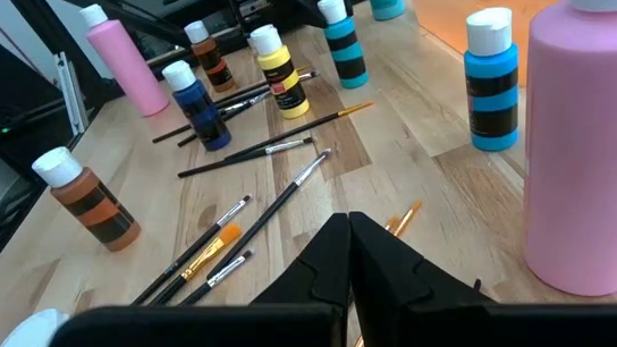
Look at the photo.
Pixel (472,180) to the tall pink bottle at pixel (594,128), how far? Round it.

around 6 inches

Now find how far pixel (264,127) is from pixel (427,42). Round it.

around 9 inches

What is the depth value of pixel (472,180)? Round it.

around 10 inches

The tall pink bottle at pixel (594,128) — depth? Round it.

around 5 inches

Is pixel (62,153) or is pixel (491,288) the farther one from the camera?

pixel (62,153)

